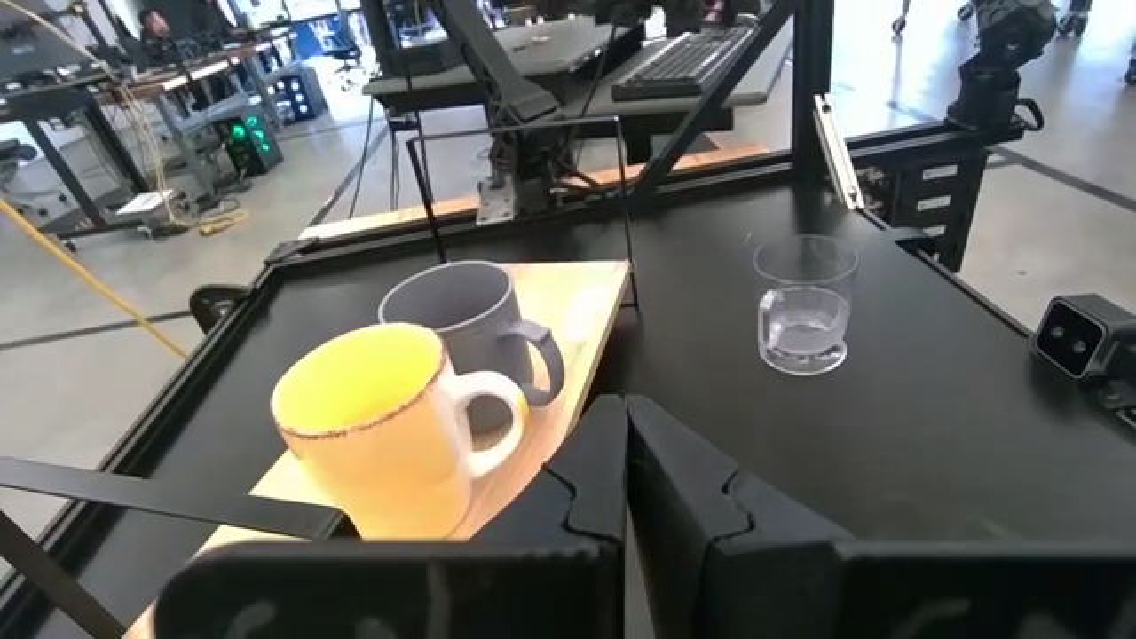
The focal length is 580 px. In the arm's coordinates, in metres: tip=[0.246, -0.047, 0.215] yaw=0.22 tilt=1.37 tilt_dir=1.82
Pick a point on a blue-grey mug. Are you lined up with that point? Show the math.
Blue-grey mug: pixel (455, 299)
Going straight down, the gripper lands: below the image
Gap right in the image ≈ -0.106 m
Gap up in the image ≈ 0.262 m
Image right, in the arm's axes = (cos(yaw), sin(yaw)) = (cos(0.22), sin(0.22)) = (0.976, 0.218)
Image up, in the arm's axes = (-sin(yaw), cos(yaw)) = (-0.218, 0.976)
Move = gap right · image right + gap up · image up = -0.106 · (0.976, 0.218) + 0.262 · (-0.218, 0.976) = (-0.161, 0.233) m
New position = tip + move = (0.246, -0.047) + (-0.161, 0.233) = (0.085, 0.186) m
Distance to move = √((-0.161)² + 0.233²) = 0.283 m
Lined up (within 0.02 m)? 0.283 ≥ 0.02, so no
